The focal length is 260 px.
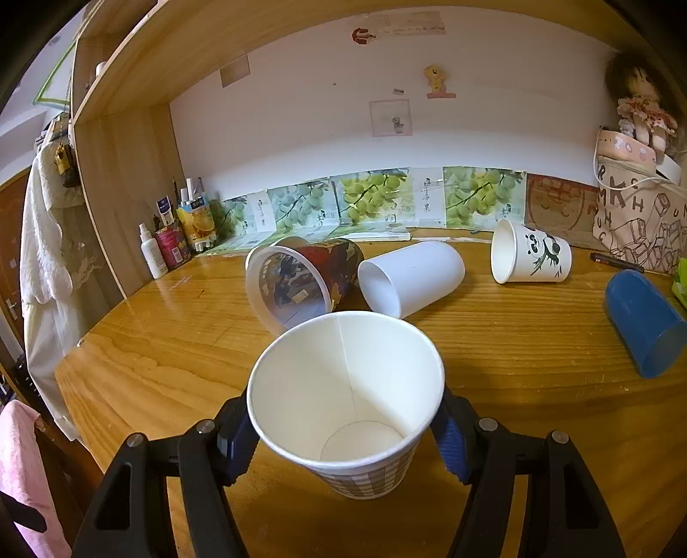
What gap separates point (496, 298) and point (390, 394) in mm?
184

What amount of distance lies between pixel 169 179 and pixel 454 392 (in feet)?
2.425

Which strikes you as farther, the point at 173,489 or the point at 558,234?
the point at 558,234

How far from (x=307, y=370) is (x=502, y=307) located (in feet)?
0.678

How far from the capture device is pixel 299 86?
1.224 ft

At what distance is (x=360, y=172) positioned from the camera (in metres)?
0.449

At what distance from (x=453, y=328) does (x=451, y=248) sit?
0.259ft

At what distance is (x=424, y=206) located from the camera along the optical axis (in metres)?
0.449

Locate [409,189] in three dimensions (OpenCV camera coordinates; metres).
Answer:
(0.112, -0.206, 0.439)

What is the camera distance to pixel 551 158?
308 mm

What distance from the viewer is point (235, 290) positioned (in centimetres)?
35.4

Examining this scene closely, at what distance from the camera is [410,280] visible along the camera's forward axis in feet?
0.699

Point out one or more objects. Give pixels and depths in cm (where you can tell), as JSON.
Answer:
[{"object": "red can", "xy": [173, 247], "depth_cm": 50.8}, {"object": "white bottle", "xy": [151, 251], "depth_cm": 46.8}, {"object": "doll", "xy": [644, 112]}, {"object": "lettered bag", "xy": [640, 219]}]

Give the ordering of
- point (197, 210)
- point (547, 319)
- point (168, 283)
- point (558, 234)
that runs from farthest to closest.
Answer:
point (197, 210), point (168, 283), point (558, 234), point (547, 319)

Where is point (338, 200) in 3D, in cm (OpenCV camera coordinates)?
(-1.9, -20.2, 49.4)

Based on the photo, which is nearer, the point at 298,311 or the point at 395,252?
the point at 395,252

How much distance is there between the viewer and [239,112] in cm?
42.9

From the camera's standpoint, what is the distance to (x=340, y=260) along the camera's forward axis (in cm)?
24.3
